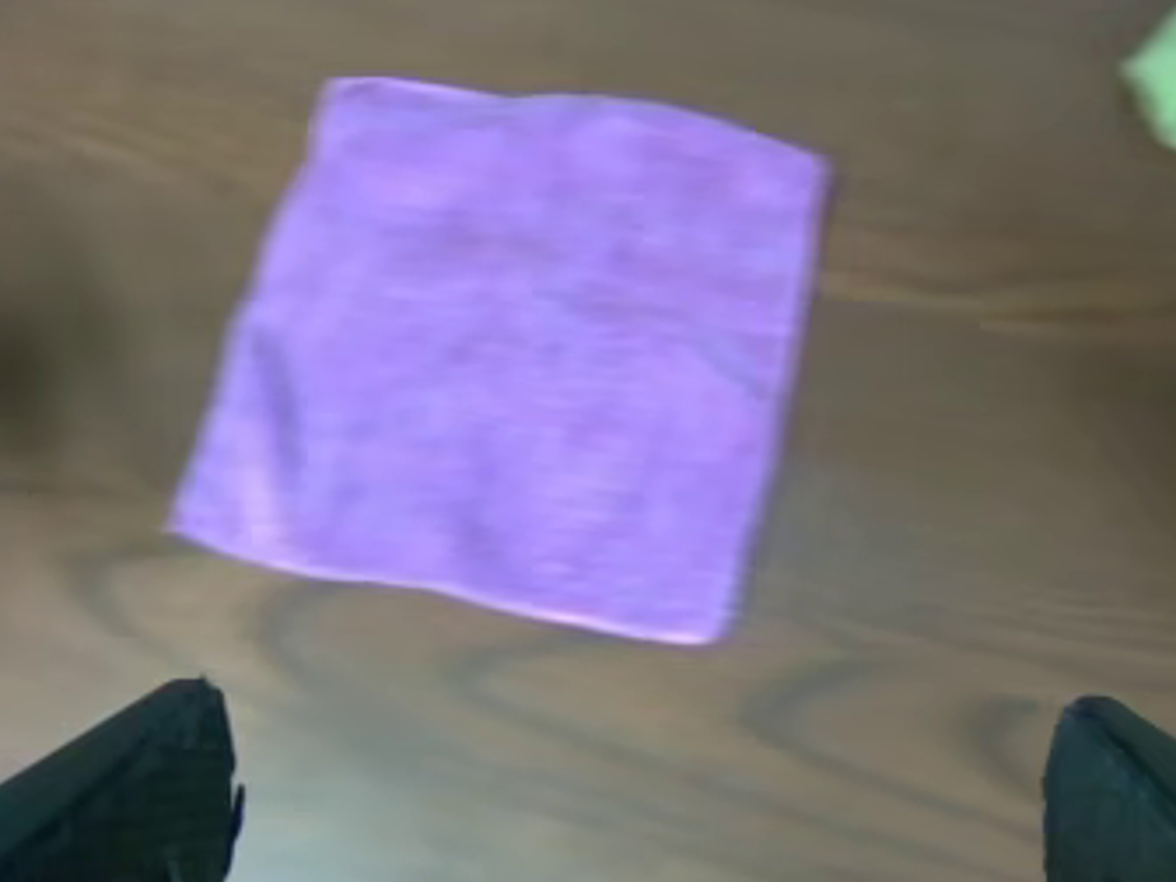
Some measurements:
Prompt: To pick up the purple cloth at (491, 428), how wide is it across?
Response: 28.5 cm.

Prompt: Estimate how far from the lens the purple cloth at (491, 428) is.
Response: 56.5 cm.

